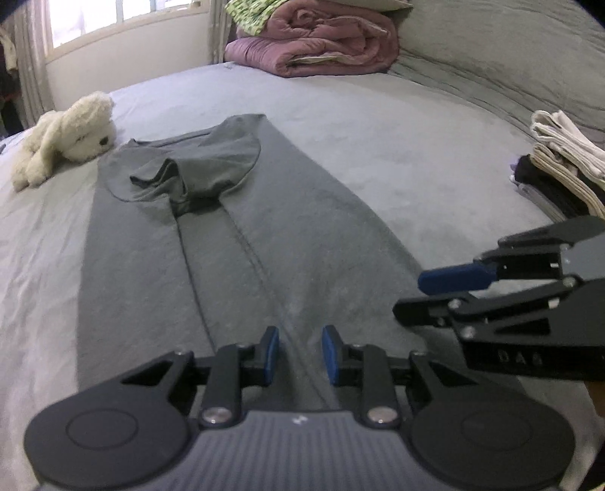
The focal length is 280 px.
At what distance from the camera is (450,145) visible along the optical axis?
0.398 meters

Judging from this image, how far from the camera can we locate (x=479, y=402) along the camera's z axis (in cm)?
5.7

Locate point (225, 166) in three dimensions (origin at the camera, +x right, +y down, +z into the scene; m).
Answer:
(-0.076, -0.108, 0.280)

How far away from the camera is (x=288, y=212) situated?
0.246 meters

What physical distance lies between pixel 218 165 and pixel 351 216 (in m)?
0.148

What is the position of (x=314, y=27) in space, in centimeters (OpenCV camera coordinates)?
(5.1, -80.0, 68.5)

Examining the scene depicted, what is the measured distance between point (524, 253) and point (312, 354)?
13.9 centimetres

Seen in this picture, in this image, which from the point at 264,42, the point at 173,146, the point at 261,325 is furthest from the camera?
the point at 264,42

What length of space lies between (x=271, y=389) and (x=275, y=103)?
557 mm

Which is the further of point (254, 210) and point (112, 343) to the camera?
point (254, 210)

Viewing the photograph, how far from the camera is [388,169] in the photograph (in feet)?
1.050

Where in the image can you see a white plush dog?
[64, 139]

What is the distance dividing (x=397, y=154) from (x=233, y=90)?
0.514 meters

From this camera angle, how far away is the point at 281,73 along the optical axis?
73.8 cm

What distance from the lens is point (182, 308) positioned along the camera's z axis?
179mm

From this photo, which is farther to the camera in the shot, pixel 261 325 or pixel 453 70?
pixel 453 70

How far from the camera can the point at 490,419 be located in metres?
0.050

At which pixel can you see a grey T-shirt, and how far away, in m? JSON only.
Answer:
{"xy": [242, 234], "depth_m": 0.231}

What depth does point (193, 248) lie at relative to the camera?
0.220 m
